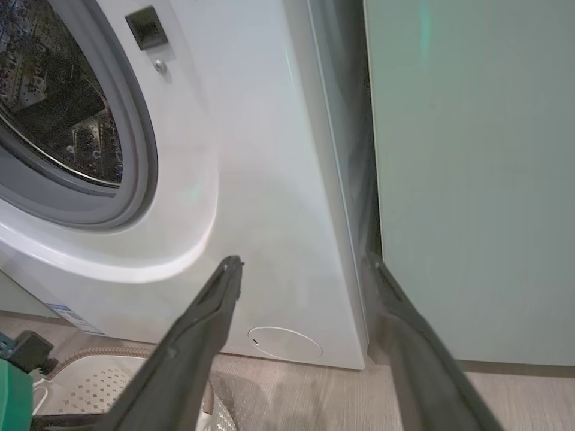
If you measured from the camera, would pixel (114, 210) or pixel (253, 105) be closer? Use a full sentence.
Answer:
Between pixel (114, 210) and pixel (253, 105), the lens is nearest to pixel (253, 105).
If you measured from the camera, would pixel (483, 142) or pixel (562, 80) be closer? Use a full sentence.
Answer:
Between pixel (483, 142) and pixel (562, 80), the lens is nearest to pixel (562, 80).
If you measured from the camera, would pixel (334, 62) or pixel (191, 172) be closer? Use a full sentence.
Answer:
Between pixel (334, 62) and pixel (191, 172), the lens is nearest to pixel (334, 62).
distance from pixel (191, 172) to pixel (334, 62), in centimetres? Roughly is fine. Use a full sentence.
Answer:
The distance from pixel (191, 172) to pixel (334, 62) is 15 centimetres.
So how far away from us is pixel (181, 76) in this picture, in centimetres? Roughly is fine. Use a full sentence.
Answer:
Pixel (181, 76) is at a depth of 21 centimetres.
